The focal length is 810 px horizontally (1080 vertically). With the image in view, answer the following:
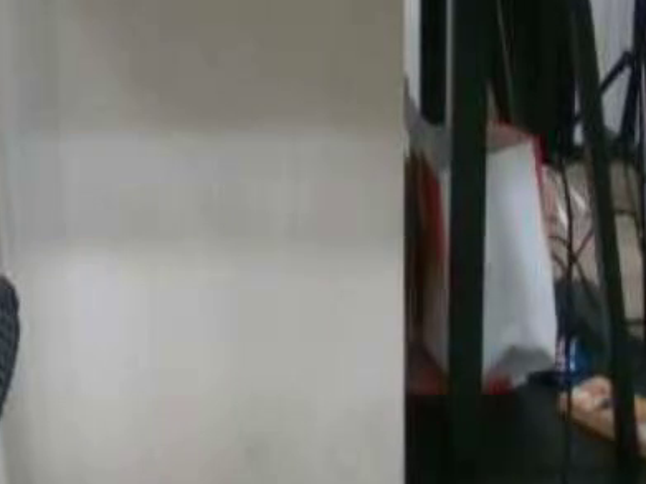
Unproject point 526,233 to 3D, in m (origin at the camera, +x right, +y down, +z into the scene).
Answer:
(0.272, -0.008, 1.093)

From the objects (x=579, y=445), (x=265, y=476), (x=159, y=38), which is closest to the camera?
(x=159, y=38)

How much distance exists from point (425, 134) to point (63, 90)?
19.81 inches

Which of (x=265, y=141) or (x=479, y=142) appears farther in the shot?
(x=479, y=142)

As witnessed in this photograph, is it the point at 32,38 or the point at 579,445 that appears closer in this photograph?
the point at 32,38

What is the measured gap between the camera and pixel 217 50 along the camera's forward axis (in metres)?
0.822

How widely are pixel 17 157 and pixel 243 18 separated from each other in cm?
26.9

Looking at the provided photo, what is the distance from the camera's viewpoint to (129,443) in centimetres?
91.6

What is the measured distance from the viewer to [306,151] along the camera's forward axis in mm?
843

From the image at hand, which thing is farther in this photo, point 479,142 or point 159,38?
point 479,142

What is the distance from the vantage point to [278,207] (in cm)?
85.5

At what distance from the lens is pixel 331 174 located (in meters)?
0.848

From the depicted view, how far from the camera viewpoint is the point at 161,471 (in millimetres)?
923

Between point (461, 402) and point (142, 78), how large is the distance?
0.493 meters

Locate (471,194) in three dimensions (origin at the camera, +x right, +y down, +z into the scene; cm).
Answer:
(17.8, -4.2, 97.1)

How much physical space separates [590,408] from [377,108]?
0.525m

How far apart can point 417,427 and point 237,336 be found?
0.344m

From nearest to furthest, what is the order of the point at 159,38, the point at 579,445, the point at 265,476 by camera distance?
the point at 159,38
the point at 265,476
the point at 579,445

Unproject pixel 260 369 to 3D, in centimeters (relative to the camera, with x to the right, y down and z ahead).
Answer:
(-6.7, 10.5, 89.4)

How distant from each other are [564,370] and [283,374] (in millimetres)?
540

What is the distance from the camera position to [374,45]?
0.820 metres

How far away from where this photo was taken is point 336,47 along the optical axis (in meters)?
0.821

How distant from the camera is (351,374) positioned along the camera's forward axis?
893mm
